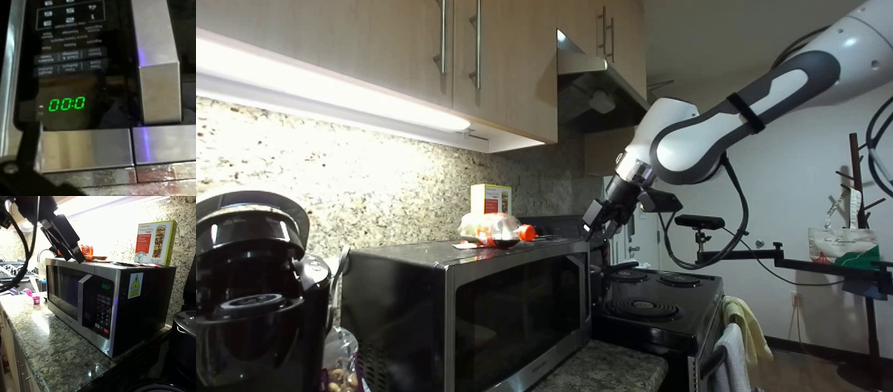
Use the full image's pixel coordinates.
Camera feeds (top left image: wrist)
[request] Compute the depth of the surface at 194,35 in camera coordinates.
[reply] roughly 27 cm
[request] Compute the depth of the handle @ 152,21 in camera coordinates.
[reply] roughly 23 cm
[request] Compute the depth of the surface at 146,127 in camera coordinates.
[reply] roughly 23 cm
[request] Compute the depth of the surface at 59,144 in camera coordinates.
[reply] roughly 24 cm
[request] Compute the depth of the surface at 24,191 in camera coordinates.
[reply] roughly 10 cm
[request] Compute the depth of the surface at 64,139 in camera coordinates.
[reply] roughly 24 cm
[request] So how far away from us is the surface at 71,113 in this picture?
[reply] roughly 25 cm
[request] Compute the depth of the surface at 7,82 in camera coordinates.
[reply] roughly 27 cm
